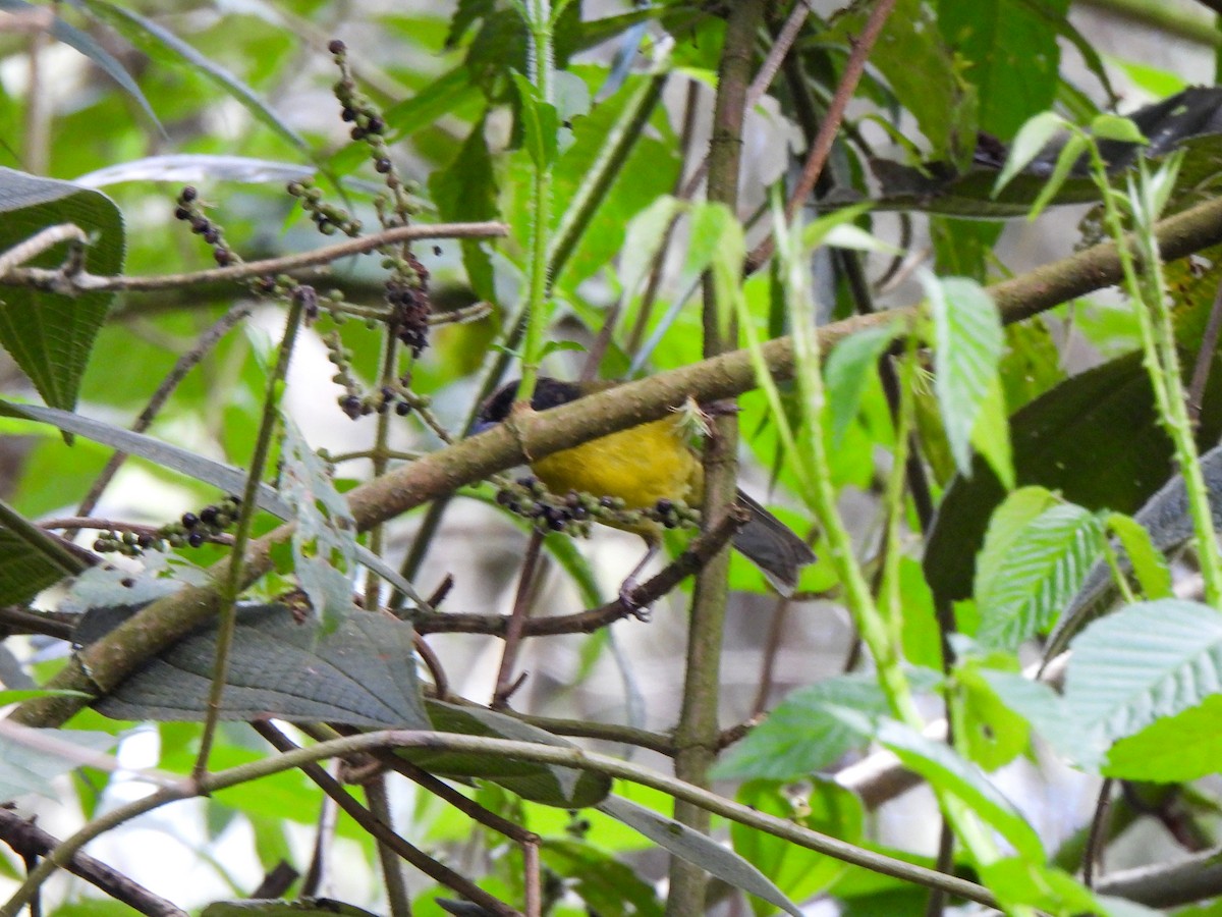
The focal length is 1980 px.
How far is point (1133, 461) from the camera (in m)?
0.95
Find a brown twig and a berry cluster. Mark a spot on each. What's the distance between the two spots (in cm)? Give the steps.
Brown twig: at (601, 611), depth ≈ 81.5 cm
Berry cluster: at (587, 509), depth ≈ 80.7 cm
Difference across the image ≈ 4.2 cm
Depth difference = 81.5 − 80.7 = 0.8 cm
Straight-line distance = √(difference across the image² + depth difference²) = √(4.2² + 0.8²) = 4.3 cm
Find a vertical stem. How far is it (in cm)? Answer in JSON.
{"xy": [243, 522], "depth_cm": 63.5}
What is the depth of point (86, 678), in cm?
72.3
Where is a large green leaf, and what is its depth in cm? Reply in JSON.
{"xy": [283, 673], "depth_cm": 72.7}
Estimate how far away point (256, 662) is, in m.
0.73
